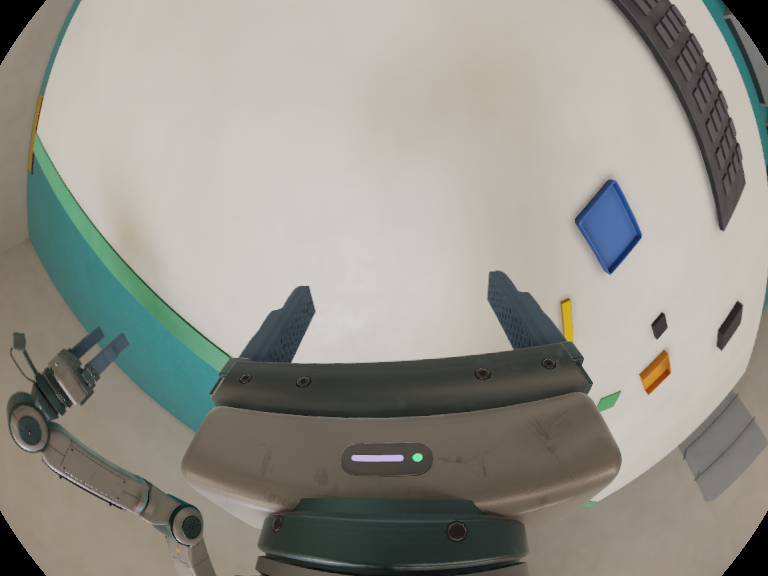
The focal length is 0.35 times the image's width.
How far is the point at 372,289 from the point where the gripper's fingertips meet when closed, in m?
0.15

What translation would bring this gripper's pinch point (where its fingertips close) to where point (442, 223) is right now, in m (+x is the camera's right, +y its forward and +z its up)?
(0.052, 0.107, 0.070)

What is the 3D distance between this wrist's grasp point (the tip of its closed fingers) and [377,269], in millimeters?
139

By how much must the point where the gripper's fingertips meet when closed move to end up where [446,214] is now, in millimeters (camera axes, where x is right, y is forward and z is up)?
(56, 102, 79)

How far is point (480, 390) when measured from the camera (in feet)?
0.20

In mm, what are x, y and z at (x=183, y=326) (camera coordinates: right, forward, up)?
(-341, 363, -65)

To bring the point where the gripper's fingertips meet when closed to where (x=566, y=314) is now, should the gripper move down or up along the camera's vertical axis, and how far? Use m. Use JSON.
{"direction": "down", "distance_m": 0.033}

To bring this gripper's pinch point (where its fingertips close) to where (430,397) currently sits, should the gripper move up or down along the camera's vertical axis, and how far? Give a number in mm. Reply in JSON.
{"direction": "down", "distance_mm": 25}

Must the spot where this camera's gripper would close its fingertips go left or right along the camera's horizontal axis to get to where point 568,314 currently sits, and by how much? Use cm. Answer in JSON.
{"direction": "right", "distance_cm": 23.8}

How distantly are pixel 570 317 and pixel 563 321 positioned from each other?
1.2 cm

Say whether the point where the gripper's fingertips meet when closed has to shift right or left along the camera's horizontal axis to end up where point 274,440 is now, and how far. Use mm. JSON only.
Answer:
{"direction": "left", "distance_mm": 35}

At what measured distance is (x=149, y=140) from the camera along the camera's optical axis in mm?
231

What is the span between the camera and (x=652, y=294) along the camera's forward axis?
0.28 meters

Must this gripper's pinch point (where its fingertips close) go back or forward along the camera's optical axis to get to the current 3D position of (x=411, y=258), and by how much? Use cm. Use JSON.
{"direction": "forward", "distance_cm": 12.7}

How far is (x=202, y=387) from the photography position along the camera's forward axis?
1695 mm

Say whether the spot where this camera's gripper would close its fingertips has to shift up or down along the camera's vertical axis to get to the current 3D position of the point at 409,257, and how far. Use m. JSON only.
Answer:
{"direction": "up", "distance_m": 0.036}

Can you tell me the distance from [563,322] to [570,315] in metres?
0.01

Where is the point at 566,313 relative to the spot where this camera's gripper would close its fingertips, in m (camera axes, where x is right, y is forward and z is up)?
(0.234, 0.135, -0.031)

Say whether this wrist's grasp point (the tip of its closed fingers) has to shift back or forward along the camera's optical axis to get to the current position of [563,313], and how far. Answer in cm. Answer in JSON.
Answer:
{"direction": "forward", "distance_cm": 13.6}

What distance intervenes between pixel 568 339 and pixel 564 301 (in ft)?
0.22
